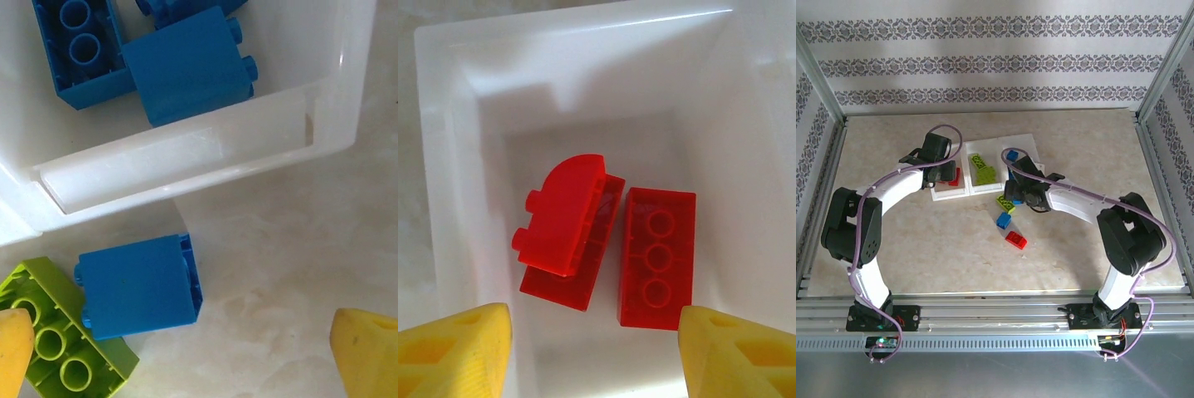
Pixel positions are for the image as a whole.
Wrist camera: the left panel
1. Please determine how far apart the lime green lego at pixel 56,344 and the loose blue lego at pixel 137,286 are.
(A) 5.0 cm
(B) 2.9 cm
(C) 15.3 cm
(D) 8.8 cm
A
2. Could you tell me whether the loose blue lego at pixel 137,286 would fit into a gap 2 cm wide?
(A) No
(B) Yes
A
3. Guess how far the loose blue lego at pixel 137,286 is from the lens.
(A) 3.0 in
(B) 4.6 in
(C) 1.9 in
B
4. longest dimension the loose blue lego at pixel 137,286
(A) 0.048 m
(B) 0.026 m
A
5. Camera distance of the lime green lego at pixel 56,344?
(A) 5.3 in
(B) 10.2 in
A
